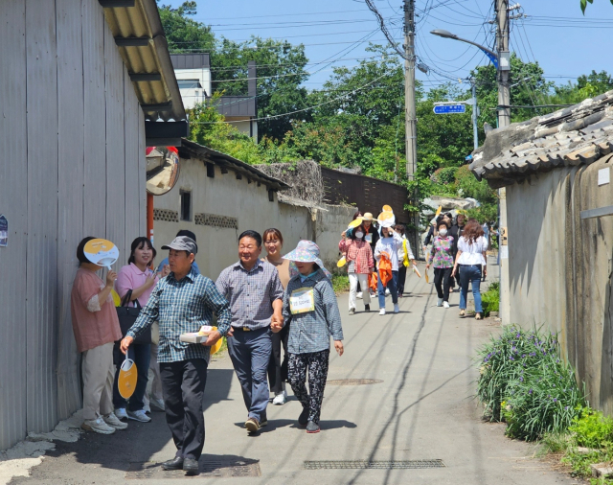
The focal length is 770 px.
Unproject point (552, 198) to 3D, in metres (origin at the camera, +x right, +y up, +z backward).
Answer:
(2.38, 0.42, -7.46)

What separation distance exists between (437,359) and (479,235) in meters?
3.93

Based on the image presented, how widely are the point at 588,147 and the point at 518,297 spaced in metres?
3.06

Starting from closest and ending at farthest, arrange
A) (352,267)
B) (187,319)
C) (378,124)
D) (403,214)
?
1. (187,319)
2. (352,267)
3. (403,214)
4. (378,124)

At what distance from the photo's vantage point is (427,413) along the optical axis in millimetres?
8031

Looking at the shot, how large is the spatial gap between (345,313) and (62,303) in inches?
377

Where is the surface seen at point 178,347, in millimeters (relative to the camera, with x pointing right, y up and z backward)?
(-994, -816, -5977)

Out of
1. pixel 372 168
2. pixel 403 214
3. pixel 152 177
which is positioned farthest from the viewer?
pixel 372 168

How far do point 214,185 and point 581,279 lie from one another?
32.5 feet

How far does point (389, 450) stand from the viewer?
6570mm

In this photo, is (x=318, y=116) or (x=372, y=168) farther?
(x=318, y=116)

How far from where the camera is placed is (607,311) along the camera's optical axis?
19.4 feet

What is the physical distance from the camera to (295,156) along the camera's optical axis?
30594mm

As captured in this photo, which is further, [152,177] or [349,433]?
[152,177]

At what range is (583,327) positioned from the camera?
645 cm

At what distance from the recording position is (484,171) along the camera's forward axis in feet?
28.7

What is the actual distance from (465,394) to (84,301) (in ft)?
14.9

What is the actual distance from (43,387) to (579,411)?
4.47 metres

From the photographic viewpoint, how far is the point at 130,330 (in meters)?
6.12

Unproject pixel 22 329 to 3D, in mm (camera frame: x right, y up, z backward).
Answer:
(-2252, -687, -6094)

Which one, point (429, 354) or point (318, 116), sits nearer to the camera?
point (429, 354)

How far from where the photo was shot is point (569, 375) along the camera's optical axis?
668 centimetres

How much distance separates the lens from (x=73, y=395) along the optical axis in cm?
732
